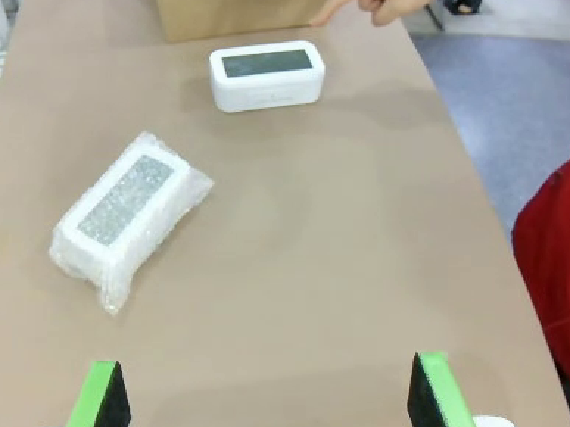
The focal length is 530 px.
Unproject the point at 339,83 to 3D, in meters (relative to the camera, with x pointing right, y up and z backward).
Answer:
(0.073, 0.173, -0.698)

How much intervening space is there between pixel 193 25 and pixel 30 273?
40.3 centimetres

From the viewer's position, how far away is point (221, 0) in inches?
26.85

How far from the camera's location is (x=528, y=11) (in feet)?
8.33

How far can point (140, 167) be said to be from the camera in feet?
1.72

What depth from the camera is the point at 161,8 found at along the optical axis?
2.188ft

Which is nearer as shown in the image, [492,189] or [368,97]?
[368,97]

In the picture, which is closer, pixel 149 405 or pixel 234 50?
pixel 149 405

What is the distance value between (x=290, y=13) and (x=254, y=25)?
55 millimetres

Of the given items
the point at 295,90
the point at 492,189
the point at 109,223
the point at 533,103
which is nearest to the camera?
the point at 109,223

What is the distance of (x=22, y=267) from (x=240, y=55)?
1.181 feet

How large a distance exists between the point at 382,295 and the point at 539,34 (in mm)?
2464

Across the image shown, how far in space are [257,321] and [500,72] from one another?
2.09m

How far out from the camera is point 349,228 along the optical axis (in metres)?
0.57

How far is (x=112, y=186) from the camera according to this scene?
50.7cm

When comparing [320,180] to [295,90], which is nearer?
[320,180]

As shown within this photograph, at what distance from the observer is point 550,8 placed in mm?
2608

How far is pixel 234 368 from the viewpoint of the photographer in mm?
474

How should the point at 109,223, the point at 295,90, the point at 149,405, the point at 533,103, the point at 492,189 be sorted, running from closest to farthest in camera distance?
the point at 149,405 → the point at 109,223 → the point at 295,90 → the point at 492,189 → the point at 533,103

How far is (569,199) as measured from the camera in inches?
24.17

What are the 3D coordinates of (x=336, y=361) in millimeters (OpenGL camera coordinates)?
(49, -138, -487)

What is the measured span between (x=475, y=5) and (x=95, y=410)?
106.39 inches

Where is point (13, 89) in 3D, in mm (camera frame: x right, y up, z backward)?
(-364, 169, -648)
